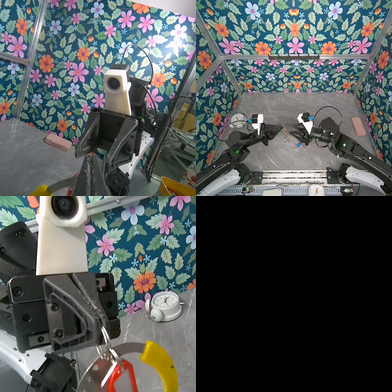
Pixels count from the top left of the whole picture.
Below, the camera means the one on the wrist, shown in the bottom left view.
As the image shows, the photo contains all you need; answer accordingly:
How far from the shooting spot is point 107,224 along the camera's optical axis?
66.9cm

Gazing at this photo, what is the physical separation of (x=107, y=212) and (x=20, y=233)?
0.47 meters

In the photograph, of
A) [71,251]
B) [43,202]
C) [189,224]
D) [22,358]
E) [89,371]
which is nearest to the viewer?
[89,371]

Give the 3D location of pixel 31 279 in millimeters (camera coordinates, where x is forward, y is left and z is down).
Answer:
(168, 54, -11)

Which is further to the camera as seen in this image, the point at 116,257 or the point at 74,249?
the point at 116,257

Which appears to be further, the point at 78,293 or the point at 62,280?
the point at 62,280

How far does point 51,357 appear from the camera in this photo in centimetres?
44.2

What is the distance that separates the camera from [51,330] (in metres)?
0.17

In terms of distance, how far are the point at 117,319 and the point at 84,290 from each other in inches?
2.69

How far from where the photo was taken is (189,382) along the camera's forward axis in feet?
1.40

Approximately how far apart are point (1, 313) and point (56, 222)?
18.4cm

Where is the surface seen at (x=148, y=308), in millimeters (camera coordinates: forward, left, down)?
(681, -198, 53)

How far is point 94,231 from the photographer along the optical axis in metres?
0.67

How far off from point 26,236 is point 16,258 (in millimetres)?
30

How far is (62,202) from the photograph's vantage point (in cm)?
16.5

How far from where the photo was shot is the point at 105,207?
624 mm

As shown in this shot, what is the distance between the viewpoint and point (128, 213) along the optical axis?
666 millimetres
